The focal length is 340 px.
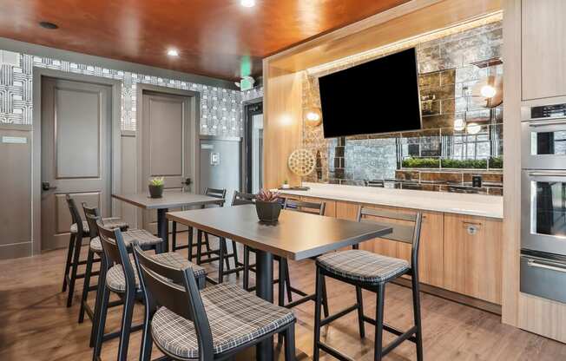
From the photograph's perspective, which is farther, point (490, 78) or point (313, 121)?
point (313, 121)

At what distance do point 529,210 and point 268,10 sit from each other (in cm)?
271

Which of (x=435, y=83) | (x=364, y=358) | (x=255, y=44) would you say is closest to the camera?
(x=364, y=358)

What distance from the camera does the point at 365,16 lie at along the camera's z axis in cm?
331

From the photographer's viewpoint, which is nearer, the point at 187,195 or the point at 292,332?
the point at 292,332

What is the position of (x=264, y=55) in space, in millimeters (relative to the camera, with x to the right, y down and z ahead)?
(-249, -1673, 4543)

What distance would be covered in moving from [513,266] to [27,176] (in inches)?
202

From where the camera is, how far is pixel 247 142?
622 centimetres

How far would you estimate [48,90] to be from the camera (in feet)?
14.4

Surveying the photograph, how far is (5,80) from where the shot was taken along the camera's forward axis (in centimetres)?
401

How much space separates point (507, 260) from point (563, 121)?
1.01 meters

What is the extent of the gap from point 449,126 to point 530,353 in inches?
80.0

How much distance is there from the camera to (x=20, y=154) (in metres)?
4.13

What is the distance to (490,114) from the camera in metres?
3.06

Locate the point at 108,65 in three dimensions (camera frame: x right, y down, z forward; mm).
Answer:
(-2423, -1593, 4719)

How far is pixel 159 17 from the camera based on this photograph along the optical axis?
337 centimetres

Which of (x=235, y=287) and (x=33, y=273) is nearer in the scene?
(x=235, y=287)

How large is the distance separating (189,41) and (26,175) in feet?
8.52

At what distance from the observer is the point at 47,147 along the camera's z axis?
14.4ft

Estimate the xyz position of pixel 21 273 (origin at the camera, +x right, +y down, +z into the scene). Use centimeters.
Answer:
(-272, 97, 354)

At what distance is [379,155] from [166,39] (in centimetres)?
283

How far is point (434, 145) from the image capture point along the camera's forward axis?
3.47 metres

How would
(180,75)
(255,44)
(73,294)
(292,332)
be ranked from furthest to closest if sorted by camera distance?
(180,75) → (255,44) → (73,294) → (292,332)
